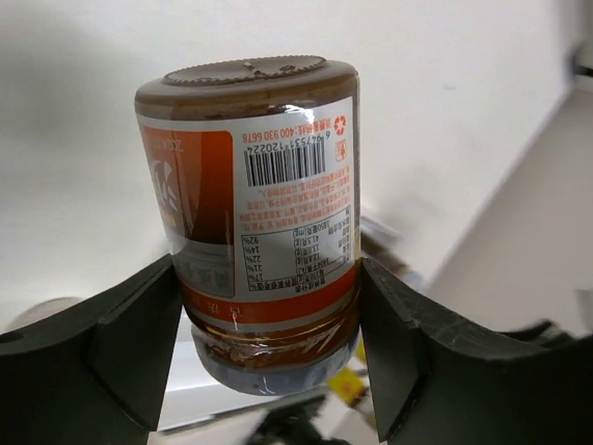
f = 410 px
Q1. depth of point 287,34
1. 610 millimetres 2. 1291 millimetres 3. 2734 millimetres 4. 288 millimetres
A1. 4

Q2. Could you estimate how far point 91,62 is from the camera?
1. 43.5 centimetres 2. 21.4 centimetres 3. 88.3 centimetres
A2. 2

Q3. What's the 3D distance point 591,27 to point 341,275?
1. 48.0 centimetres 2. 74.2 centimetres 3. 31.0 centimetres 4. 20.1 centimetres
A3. 2

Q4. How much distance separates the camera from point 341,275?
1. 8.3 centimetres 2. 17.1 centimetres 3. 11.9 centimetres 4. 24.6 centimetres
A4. 3

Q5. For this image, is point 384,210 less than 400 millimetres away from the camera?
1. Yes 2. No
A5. 2

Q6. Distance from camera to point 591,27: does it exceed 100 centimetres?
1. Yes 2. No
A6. 2

